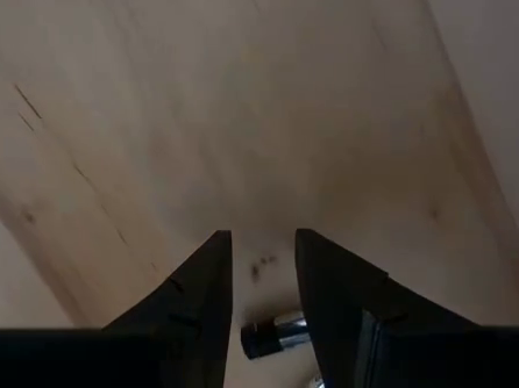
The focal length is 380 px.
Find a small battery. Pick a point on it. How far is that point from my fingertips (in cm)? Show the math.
Where the fingertips would meet: at (259, 248), depth ~ 11.0 cm
Small battery: at (271, 336), depth ~ 11.8 cm
Forward = object depth - fingertip depth = 11.8 - 11.0 = 0.8 cm
Right of the fingertips ~ 0.5 cm
Down from the fingertips ~ 2.9 cm
Distance = sqrt(forward**2 + right**2 + down**2) = sqrt(0.8**2 + 0.5**2 + 2.9**2) = 3.0 cm
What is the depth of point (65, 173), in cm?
11.5
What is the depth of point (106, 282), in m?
0.124
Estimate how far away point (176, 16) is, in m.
0.100
